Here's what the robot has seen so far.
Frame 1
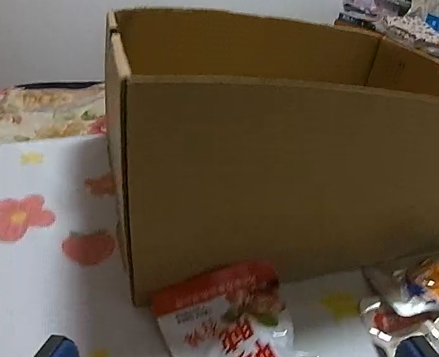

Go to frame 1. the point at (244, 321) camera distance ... 177 millimeters
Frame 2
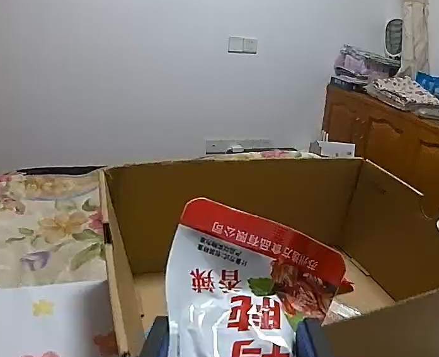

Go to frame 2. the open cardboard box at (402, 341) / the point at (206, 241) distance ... 177 millimeters
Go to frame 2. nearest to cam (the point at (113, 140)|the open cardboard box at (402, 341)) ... the open cardboard box at (402, 341)
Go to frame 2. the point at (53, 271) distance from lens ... 823 millimeters
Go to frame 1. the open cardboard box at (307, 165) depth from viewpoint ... 175 millimeters
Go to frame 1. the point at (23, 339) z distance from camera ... 167 millimeters
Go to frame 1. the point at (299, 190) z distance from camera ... 183 millimeters
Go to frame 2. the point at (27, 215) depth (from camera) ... 1029 millimeters
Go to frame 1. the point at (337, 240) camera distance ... 214 millimeters
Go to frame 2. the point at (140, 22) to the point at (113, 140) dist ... 656 millimeters
